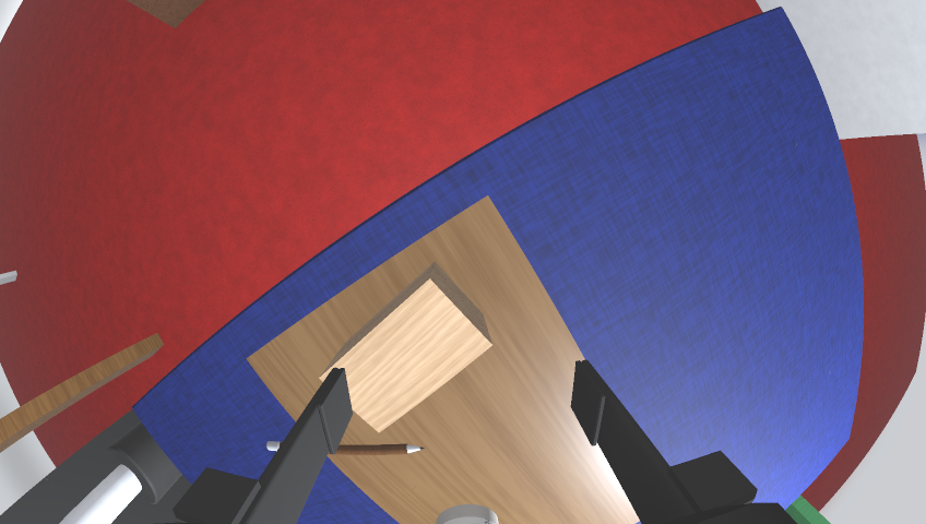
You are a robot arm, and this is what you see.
### Which way is the pen from the fingertips, left or right, and how far (inches)?
It comes to 2.8 in to the left.

### Which direction and how far sideways to align the fingertips with the block (inches)?
Maybe 0.9 in to the left.

### Estimate the straight-line distance from the gripper tips to the point at 507,163. Use inches.
Roughly 5.8 in.

